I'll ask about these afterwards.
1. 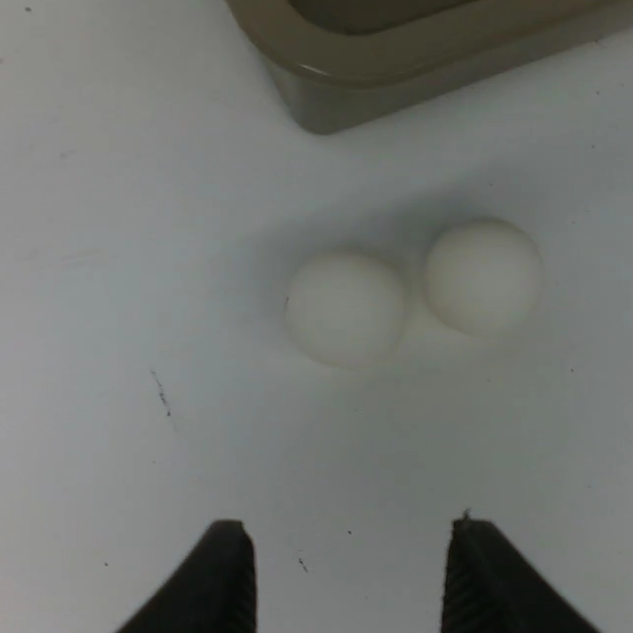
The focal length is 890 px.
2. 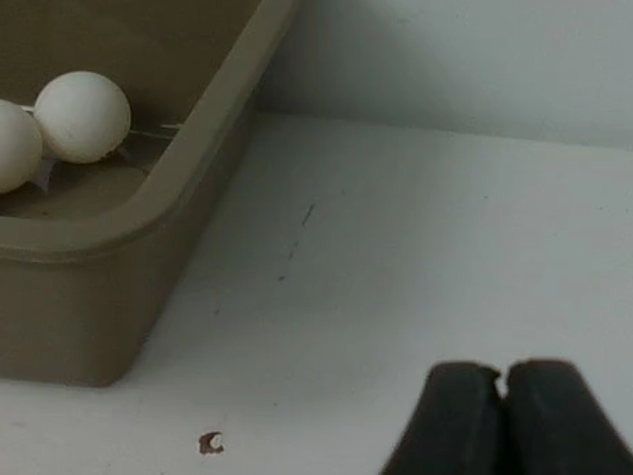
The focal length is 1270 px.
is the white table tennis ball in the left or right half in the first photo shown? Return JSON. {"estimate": "right"}
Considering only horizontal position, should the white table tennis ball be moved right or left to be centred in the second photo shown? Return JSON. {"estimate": "right"}
